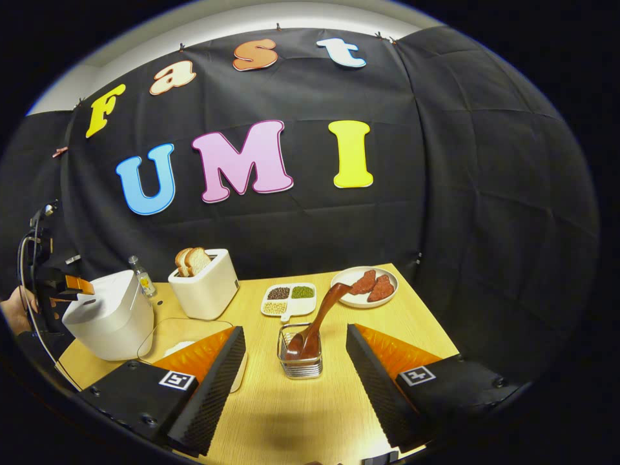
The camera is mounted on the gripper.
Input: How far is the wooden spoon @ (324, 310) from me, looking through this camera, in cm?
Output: 32.4
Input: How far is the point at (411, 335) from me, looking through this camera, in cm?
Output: 37.1
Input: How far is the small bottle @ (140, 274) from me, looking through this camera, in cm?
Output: 57.8
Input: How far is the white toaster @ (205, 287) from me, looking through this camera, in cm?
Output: 47.8
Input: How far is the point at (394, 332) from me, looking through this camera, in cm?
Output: 39.3
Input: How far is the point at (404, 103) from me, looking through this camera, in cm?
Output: 69.6
